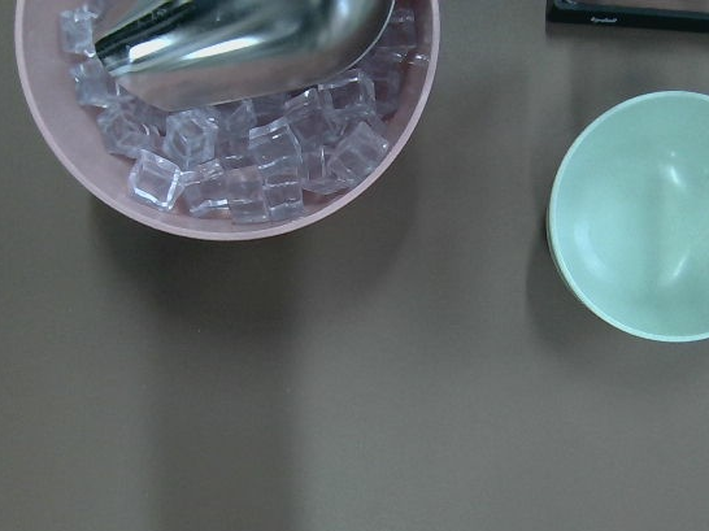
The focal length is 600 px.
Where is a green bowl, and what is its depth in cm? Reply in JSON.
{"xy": [665, 210], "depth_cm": 37.5}
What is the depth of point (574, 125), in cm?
38.3
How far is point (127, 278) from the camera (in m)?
0.382
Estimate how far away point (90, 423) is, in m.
0.381
